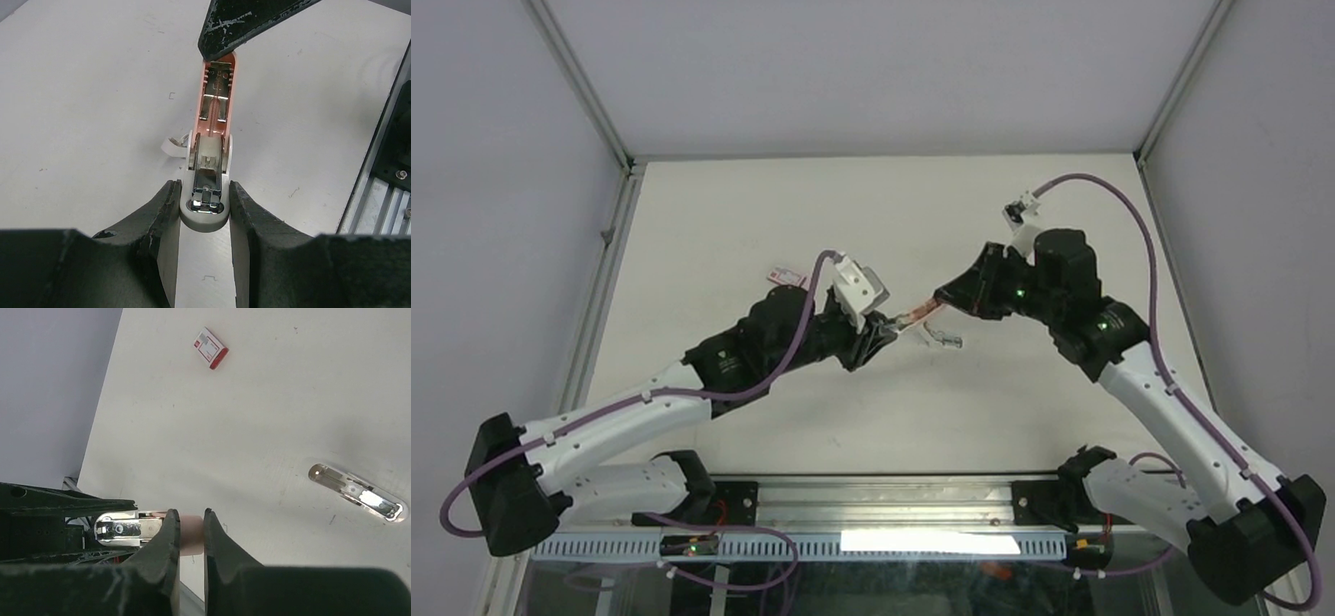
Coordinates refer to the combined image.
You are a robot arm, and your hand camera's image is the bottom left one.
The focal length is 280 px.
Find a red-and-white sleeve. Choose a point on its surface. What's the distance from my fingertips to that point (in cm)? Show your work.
Where the fingertips would meet: at (194, 514), depth ≈ 14.9 cm
Red-and-white sleeve: at (211, 347), depth ≈ 44.6 cm
Ahead = object depth − fingertip depth = 44.6 − 14.9 = 29.7 cm
Right of the fingertips ≈ 2.3 cm
Down from the fingertips ≈ -23.3 cm
Total distance = √(ahead² + right² + down²) = √(29.7² + 2.3² + (-23.3)²) = 37.8 cm
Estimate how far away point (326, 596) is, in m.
0.03
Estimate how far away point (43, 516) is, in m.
0.23
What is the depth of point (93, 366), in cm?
74.9
